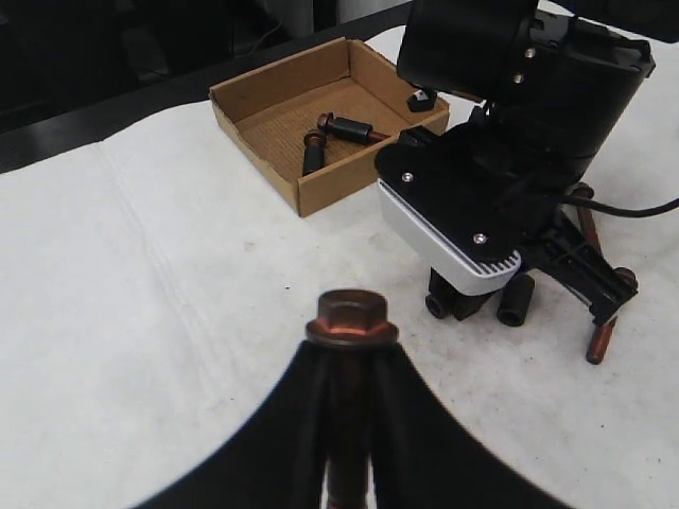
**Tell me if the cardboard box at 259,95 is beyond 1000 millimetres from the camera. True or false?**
false

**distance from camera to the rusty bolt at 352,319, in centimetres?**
approx. 10.9 centimetres

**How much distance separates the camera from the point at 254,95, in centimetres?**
approx. 49.9 centimetres

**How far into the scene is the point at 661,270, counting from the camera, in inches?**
approx. 14.7 inches

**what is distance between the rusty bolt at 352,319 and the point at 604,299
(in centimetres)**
approx. 21.0 centimetres

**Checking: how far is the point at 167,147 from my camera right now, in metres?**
approx. 0.479 metres

